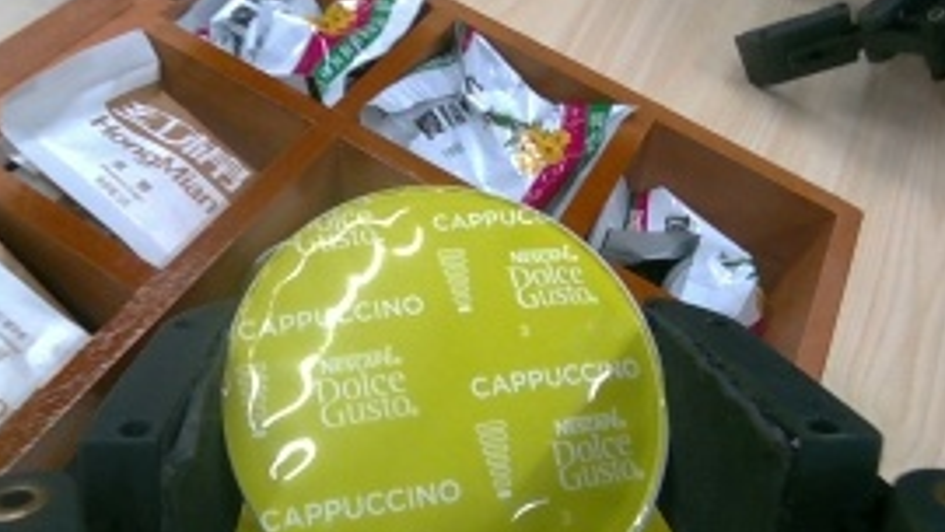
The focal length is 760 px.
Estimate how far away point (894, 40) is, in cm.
27.0
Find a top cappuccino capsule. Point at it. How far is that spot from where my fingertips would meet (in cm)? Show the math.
Where the fingertips would meet: pixel (436, 358), depth: about 11.4 cm
Top cappuccino capsule: pixel (446, 386), depth: about 8.5 cm
Ahead = object depth - fingertip depth = 8.5 - 11.4 = -2.9 cm
Right of the fingertips: about -0.1 cm
Down from the fingertips: about 0.1 cm
Straight-line distance = sqrt(ahead^2 + right^2 + down^2) = sqrt((-2.9)^2 + (-0.1)^2 + 0.1^2) = 2.9 cm
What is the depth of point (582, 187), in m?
0.19
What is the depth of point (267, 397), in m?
0.09
